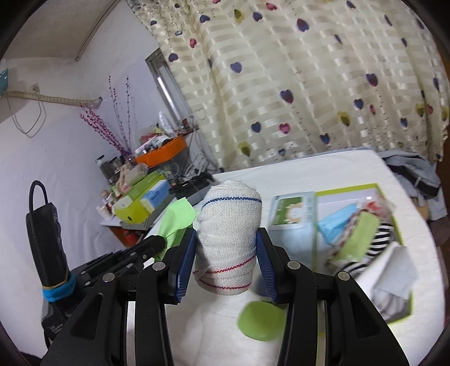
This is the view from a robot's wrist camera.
Prompt: How much jaw opening does the white cloth at pixel (230, 215) require?
Response: It measures about 0.039 metres.

Prompt: Which is closer: the box at pixel (158, 192), the white cloth at pixel (230, 215)?
Response: That would be the white cloth.

Prompt: The box at pixel (158, 192) to the white cloth at pixel (230, 215), how far?
Response: 0.631 metres

